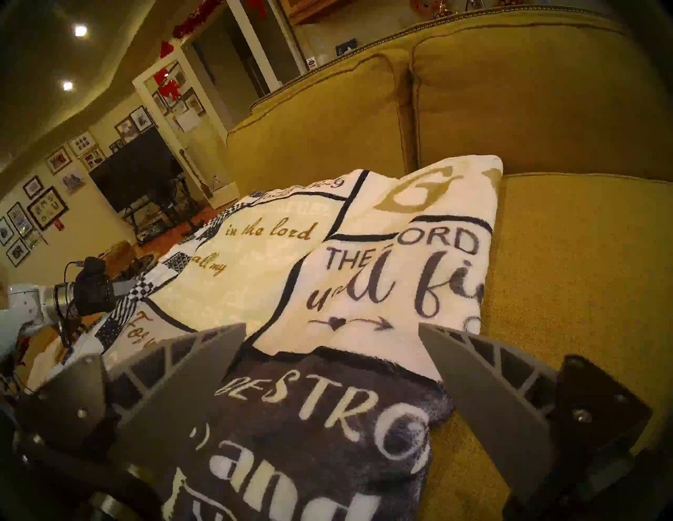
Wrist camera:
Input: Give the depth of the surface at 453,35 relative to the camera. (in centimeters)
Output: That's 38.9 centimeters.
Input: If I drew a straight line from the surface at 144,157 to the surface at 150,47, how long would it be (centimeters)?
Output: It's about 157.7 centimeters.
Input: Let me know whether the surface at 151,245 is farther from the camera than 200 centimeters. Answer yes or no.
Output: Yes.
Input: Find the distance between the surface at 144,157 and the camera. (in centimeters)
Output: 347.6 centimeters.
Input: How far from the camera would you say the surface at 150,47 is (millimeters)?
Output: It's roughly 2655 millimeters from the lens.
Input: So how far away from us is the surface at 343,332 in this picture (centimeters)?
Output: Close to 20.1 centimeters.
